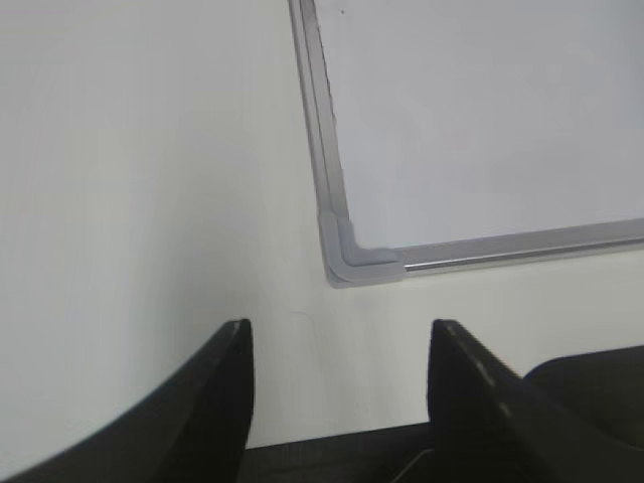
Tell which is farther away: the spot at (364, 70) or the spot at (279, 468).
the spot at (364, 70)
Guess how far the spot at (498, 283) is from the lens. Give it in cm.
approx. 31.8 cm
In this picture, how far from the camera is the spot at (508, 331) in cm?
approx. 30.9 cm
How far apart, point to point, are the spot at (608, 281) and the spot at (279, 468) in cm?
approx. 23.4 cm
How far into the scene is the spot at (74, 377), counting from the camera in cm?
approx. 29.9 cm
